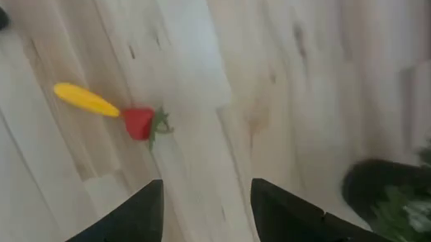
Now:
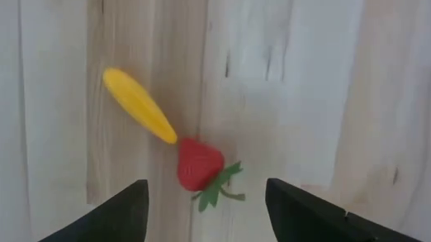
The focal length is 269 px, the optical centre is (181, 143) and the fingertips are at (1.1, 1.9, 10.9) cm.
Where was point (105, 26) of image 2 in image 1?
[42, 60]
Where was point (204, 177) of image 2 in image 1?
[143, 127]
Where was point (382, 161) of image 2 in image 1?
[259, 72]
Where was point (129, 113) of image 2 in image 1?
[82, 108]
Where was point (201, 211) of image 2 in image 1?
[151, 149]
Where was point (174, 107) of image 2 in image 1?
[110, 92]
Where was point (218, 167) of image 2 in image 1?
[149, 116]
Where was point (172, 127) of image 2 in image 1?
[113, 106]
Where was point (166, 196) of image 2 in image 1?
[130, 152]
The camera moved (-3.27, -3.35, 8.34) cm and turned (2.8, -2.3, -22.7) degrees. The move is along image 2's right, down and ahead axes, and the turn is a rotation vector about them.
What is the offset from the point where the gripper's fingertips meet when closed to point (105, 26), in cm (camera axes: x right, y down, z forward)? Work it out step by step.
Match in image 1: (42, 60)
Lens distortion: small
Without the rotation = (42, 60) rotated by (-2.8, 2.3, 22.7) degrees = (96, 32)
Parallax in x = 96 - 105 = -9 px, too small to triangulate
Depth by eye: about 17.1 cm
Right of the camera = (x - centre x) * depth / focal length = (105 - 181) * 17.1 / 269 = -4.8 cm
Down from the camera = (y - centre y) * depth / focal length = (26 - 143) * 17.1 / 269 = -7.4 cm
Offset = (right, down, depth) - fingertips = (-4.8, -7.4, 17.1) - (1.1, 1.9, 10.9) = (-5.9, -9.3, 6.2) cm
Between the fingers? no
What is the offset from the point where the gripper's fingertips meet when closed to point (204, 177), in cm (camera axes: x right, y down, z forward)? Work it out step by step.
Match in image 1: (143, 127)
Lens distortion: small
Without the rotation = (143, 127) rotated by (-2.8, 2.3, 22.7) degrees = (160, 129)
Parallax in y = 129 - 177 = -48 px
Pixels from centre = 129 - 143 = -14 px
Depth = (focal length * move down - pixels from centre * move ahead) / parallax = (269 * (-3.35) - (-14) * 8.34) / (-48) = (-901.15 - (-116.76)) / (-48) = -784.39 / (-48) = 16.3 cm
Right of the camera = (x - centre x) * depth / focal length = (204 - 181) * 16.3 / 269 = 1.4 cm
Down from the camera = (y - centre y) * depth / focal length = (177 - 143) * 16.3 / 269 = 2.1 cm
Offset = (right, down, depth) - fingertips = (1.4, 2.1, 16.3) - (1.1, 1.9, 10.9) = (0.3, 0.2, 5.4) cm
Between the fingers? no
